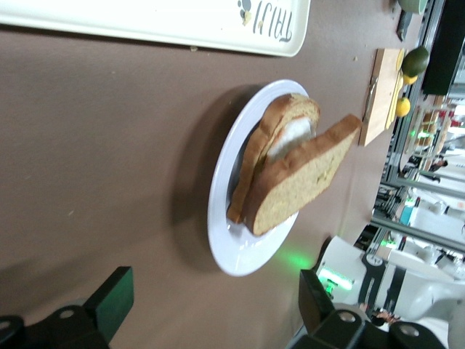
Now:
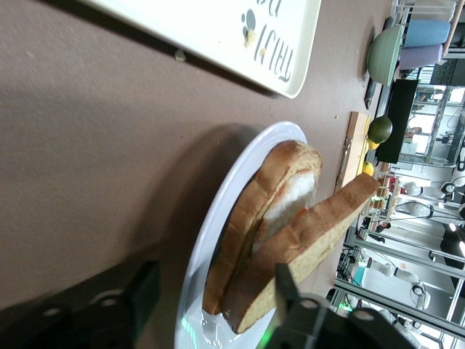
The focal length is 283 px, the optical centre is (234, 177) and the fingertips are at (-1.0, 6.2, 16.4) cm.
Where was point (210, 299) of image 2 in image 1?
[234, 213]
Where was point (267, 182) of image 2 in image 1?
[267, 128]
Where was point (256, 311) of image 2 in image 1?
[266, 219]
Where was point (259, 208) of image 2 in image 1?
[262, 147]
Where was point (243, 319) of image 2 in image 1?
[255, 223]
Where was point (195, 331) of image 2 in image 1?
[223, 234]
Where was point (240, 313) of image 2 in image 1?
[252, 218]
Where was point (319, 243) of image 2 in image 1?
[306, 170]
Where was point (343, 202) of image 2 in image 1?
[327, 139]
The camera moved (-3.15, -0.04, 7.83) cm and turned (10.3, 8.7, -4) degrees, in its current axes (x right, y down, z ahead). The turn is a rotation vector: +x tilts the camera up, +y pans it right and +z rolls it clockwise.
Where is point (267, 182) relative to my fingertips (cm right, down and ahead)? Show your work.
Same point in image 1: (267, 128)
Lens distortion: small
Without the rotation = (267, 128) rotated by (-10.3, -8.7, 4) degrees = (225, 180)
Disparity in x = 225 - 267 = -42 px
Pixels from centre = 225 - 234 = -9 px
Depth = (focal length × move right - pixels from centre × move ahead) / disparity = (283 × (-3.15) - (-9) × 7.83) / (-42) = (-891.45 - (-70.47)) / (-42) = -820.98 / (-42) = 19.5 cm
Right of the camera = (x - centre x) × depth / focal length = (267 - 234) × 19.5 / 283 = 2.3 cm
Down from the camera = (y - centre y) × depth / focal length = (182 - 177) × 19.5 / 283 = 0.3 cm
Offset = (right, down, depth) - fingertips = (2.3, 0.3, 19.5) - (-1.0, 6.2, 16.4) = (3.3, -5.9, 3.1) cm
Between the fingers? no
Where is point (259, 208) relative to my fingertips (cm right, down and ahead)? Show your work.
Same point in image 1: (262, 147)
Lens distortion: small
Without the rotation = (262, 147) rotated by (-10.3, -8.7, 4) degrees = (219, 199)
Disparity in x = 219 - 259 = -40 px
Pixels from centre = 219 - 234 = -15 px
Depth = (focal length × move right - pixels from centre × move ahead) / disparity = (283 × (-3.15) - (-15) × 7.83) / (-40) = (-891.45 - (-117.45)) / (-40) = -774 / (-40) = 19.4 cm
Right of the camera = (x - centre x) × depth / focal length = (259 - 234) × 19.4 / 283 = 1.7 cm
Down from the camera = (y - centre y) × depth / focal length = (208 - 177) × 19.4 / 283 = 2.1 cm
Offset = (right, down, depth) - fingertips = (1.7, 2.1, 19.4) - (-1.0, 6.2, 16.4) = (2.7, -4.1, 3.0) cm
Between the fingers? no
